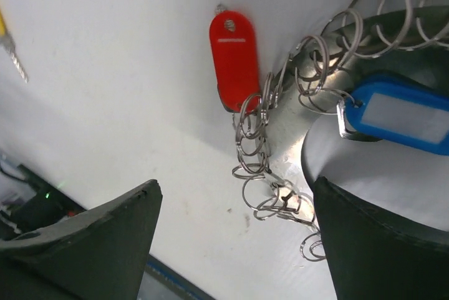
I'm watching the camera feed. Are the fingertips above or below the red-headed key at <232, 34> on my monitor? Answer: below
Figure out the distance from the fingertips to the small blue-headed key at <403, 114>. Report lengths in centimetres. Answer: 8.9 centimetres
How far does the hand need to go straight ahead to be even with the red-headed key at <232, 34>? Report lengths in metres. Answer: 0.026 metres
